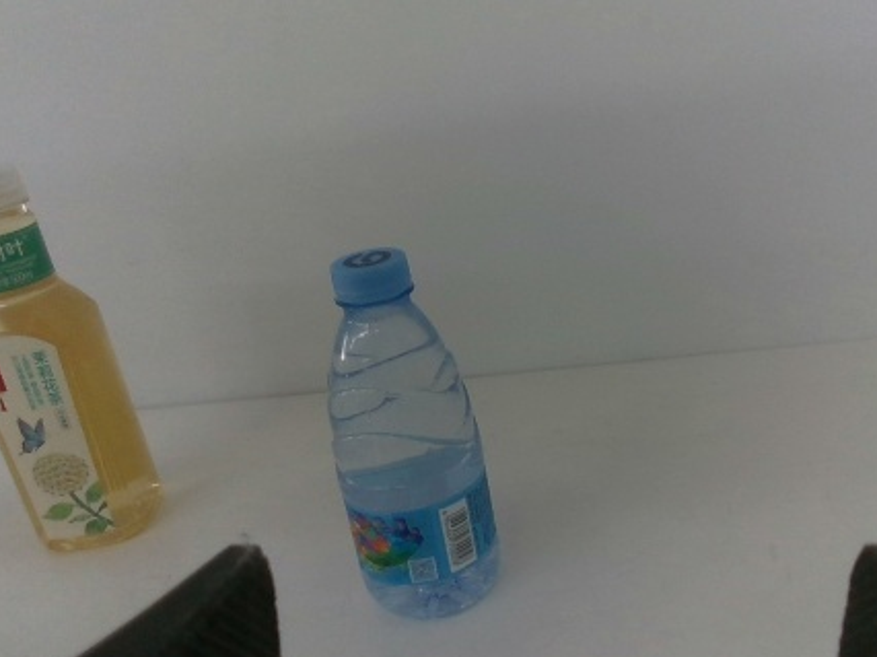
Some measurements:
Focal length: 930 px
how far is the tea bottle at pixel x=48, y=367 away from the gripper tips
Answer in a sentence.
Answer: Distance is 42.5 cm.
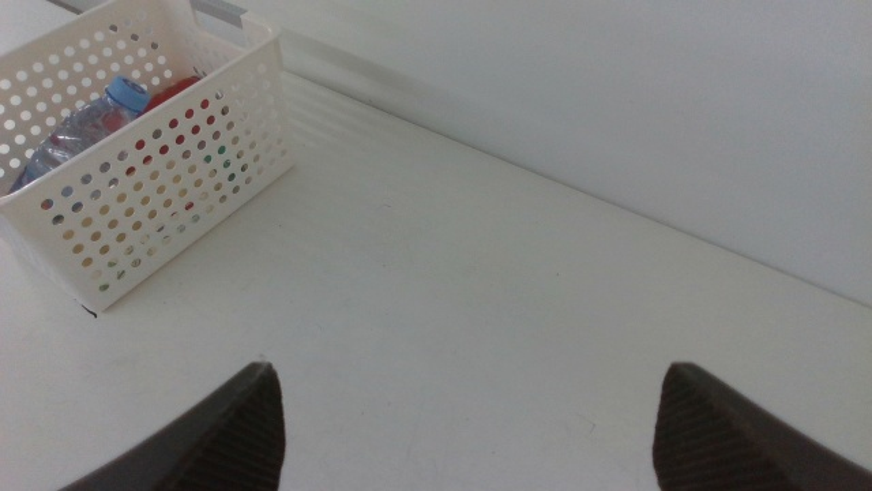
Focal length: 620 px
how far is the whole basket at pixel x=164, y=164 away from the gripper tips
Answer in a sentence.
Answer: Distance is 44.6 cm.
